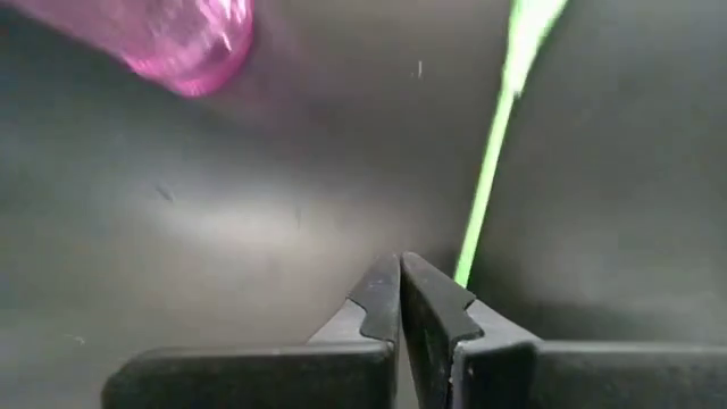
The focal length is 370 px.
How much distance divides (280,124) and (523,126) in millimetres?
101

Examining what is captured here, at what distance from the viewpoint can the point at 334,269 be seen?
5.98 inches

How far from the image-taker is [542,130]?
0.437 ft

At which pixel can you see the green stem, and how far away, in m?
(491,170), 0.137 m

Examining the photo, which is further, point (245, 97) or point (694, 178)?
point (245, 97)

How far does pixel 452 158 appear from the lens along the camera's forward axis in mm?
142

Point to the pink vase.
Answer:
[183, 40]

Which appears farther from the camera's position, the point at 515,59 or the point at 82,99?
the point at 82,99

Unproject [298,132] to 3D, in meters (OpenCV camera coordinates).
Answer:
(-0.032, -0.032, 0.162)

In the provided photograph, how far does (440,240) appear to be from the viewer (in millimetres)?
141

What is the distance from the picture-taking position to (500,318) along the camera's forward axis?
6.7cm

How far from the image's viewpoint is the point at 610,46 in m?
0.129

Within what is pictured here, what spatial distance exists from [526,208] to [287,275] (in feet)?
0.325

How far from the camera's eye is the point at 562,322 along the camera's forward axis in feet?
0.414

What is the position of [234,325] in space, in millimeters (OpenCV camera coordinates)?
(-61, 53, 163)

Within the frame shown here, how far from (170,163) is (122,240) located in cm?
4.8

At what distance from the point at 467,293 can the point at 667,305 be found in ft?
0.285

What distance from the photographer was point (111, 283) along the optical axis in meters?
0.185

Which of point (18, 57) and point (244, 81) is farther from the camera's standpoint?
point (18, 57)
